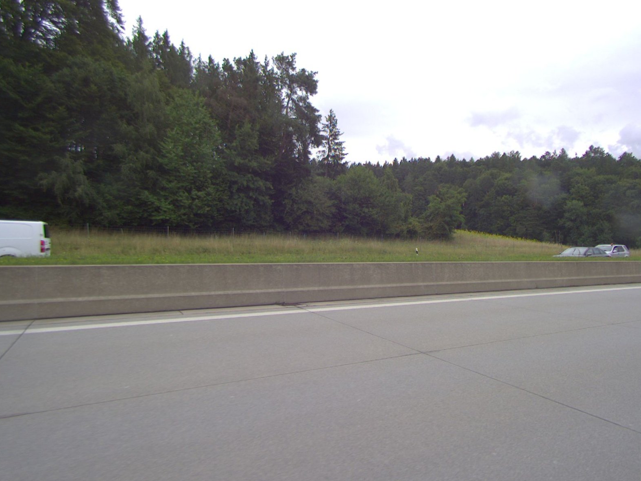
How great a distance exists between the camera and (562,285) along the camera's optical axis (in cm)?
1440

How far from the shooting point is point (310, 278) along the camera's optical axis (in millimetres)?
10376

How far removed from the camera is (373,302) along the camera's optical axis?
31.9ft

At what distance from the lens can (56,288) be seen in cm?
790

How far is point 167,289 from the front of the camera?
29.0ft

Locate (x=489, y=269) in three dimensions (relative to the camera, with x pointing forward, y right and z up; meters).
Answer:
(13.65, 5.84, -0.95)

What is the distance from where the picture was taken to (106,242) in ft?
50.5

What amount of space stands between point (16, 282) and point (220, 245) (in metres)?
23.7

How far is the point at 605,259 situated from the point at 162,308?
18011mm

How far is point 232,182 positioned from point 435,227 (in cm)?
2970

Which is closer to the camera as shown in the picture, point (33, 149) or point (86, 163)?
point (33, 149)

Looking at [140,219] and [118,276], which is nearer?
[118,276]

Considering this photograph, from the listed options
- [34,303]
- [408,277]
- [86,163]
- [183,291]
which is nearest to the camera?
[34,303]

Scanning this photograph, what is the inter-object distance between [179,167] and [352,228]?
74.1 feet

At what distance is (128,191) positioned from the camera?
36461 mm

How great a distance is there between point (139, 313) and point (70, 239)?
29.6 feet

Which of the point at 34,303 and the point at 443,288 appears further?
the point at 443,288

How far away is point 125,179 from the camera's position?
1429 inches

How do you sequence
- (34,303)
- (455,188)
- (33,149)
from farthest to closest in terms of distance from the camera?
(455,188) → (33,149) → (34,303)

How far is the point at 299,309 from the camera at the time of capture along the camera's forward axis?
28.2 feet

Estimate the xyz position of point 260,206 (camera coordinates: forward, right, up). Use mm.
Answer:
(43594, -6394, 3522)

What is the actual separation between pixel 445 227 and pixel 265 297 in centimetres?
4920

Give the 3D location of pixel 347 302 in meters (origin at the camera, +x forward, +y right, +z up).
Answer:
(9.71, 0.65, -1.44)
